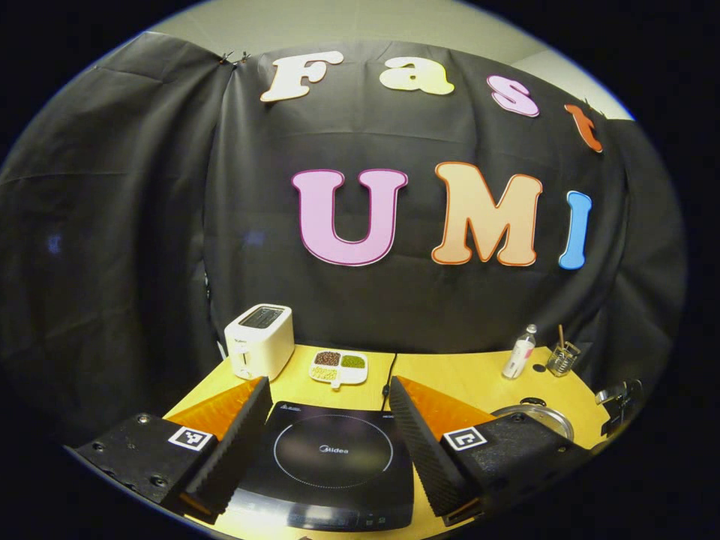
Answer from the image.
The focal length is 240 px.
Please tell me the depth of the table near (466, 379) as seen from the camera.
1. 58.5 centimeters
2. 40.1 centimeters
1.
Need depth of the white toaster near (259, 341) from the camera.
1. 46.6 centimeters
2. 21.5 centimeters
1.
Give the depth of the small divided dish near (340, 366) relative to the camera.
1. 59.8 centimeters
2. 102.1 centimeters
1.
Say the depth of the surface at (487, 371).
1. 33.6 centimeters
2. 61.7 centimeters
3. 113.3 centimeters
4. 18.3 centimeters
2.
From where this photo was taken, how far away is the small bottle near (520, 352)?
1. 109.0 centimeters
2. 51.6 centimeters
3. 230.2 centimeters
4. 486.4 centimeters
2.
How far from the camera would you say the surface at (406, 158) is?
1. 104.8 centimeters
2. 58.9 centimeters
2.
